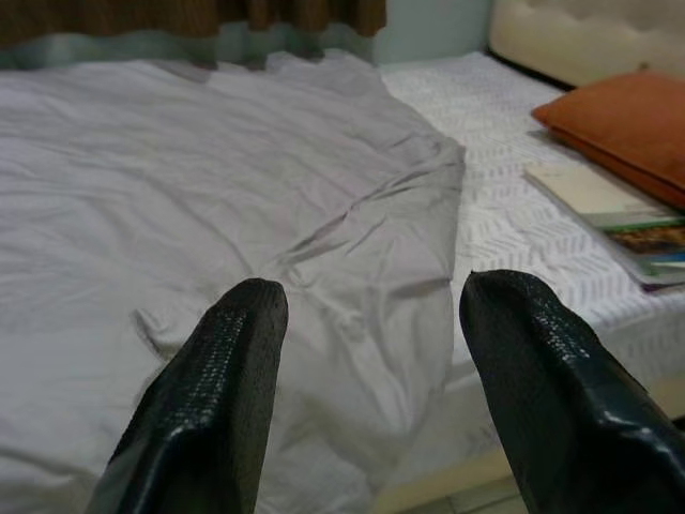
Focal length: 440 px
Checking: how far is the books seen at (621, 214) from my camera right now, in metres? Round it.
Roughly 0.61 metres
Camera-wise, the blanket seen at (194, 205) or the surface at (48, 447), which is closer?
The surface at (48, 447)
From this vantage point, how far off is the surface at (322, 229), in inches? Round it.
Roughly 20 inches
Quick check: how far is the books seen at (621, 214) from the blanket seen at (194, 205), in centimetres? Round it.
Roughly 60 centimetres
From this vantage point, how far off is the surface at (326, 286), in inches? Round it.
Roughly 16 inches
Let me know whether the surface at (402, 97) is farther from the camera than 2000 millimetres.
No
